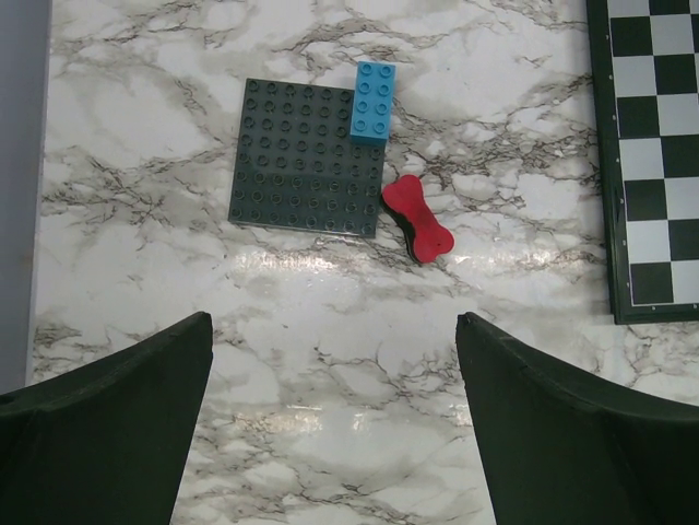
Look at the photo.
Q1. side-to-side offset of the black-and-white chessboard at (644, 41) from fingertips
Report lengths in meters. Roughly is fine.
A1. right by 0.26

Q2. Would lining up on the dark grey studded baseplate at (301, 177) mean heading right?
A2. no

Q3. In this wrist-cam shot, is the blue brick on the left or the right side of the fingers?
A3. right

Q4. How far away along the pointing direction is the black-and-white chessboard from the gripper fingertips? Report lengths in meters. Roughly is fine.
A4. 0.31

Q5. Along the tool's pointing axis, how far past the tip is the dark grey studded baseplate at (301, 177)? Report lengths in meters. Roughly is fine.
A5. 0.22

